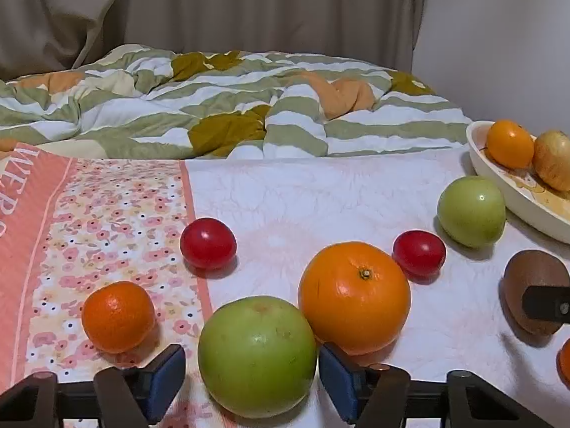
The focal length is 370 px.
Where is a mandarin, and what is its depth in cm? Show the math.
Position in the image: (119, 316)
Opposite edges: (104, 286), (133, 350)
Span in pixels = √((133 - 104)² + (350 - 286)²) = 70 px
Actual span ≈ 3.4 cm
Depth = focal length × actual span / span in pixels = 370 × 3.4 / 70 = 18.0 cm
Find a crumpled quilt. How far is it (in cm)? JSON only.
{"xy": [153, 109], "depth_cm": 72.8}
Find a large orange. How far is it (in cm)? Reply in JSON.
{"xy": [354, 296], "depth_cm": 16.4}
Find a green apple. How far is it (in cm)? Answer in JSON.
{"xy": [257, 356], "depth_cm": 13.3}
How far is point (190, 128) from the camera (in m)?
0.706
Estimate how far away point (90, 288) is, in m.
0.210
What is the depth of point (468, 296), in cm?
21.8
